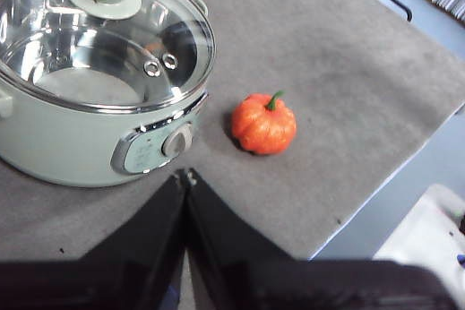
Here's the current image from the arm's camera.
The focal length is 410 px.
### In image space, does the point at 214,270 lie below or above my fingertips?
Below

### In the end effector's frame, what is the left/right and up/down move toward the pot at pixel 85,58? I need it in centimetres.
12.7 cm left / 6.0 cm down

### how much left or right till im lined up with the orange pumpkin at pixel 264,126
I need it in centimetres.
9.8 cm right

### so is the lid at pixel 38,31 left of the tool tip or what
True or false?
True

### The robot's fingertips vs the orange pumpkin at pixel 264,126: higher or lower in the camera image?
Lower

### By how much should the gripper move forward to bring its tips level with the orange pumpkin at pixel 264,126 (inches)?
13.5 in

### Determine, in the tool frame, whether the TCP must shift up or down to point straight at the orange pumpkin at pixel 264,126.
Down

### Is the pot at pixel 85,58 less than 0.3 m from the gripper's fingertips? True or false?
False

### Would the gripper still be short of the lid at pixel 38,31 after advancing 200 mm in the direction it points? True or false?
True

